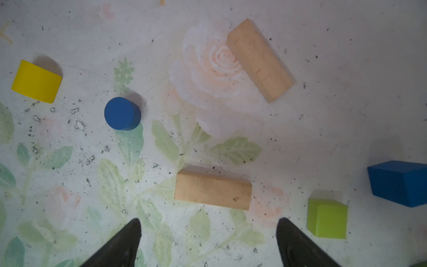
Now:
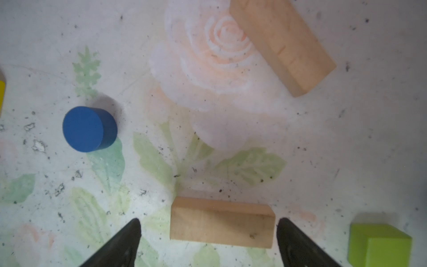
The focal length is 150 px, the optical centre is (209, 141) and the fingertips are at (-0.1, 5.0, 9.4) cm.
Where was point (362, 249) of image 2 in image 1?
[314, 216]
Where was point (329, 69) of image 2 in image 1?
[289, 85]
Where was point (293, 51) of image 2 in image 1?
[266, 72]
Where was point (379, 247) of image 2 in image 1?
[325, 213]
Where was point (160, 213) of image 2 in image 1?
[167, 183]
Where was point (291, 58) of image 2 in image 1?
[265, 76]
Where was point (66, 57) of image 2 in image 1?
[110, 63]
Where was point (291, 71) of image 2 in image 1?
[265, 84]
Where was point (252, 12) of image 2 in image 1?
[240, 45]
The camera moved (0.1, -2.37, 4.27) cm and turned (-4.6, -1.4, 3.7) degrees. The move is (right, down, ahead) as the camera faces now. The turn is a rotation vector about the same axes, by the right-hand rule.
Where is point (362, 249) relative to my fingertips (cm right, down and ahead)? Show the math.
Same point in image 1: (314, 216)
Lens distortion: small
Without the rotation = (314, 216) rotated by (4.6, 1.4, -3.7) degrees = (320, 196)
Disparity in y = 196 - 249 = -53 px
Pixels from centre = 196 - 141 = 55 px
Depth = (focal length * move down - pixels from centre * move ahead) / disparity = (150 * (-2.37) - 55 * 4.27) / (-53) = (-355.5 - 234.85) / (-53) = -590.35 / (-53) = 11.1 cm
Right of the camera ~ 11.4 cm
Down from the camera ~ 7.4 cm
Offset = (right, down, depth) - fingertips = (11.4, 7.4, 11.1) - (-0.1, 5.0, 9.4) = (11.5, 2.4, 1.7) cm
Between the fingers? no
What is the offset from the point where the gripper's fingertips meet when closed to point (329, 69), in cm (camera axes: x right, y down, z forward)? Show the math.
Same point in image 1: (289, 85)
Lens distortion: small
Without the rotation = (289, 85) rotated by (4.6, 1.4, -3.7) degrees = (292, 64)
Disparity in x = 292 - 329 = -37 px
Pixels from centre = 292 - 209 = 83 px
Depth = (focal length * move right - pixels from centre * move ahead) / disparity = (150 * 0.1 - 83 * 4.27) / (-37) = (15 - 354.41) / (-37) = -339.41 / (-37) = 9.2 cm
Right of the camera ~ 7.4 cm
Down from the camera ~ -4.1 cm
Offset = (right, down, depth) - fingertips = (7.4, -4.1, 9.2) - (-0.1, 5.0, 9.4) = (7.5, -9.1, -0.2) cm
Between the fingers? no
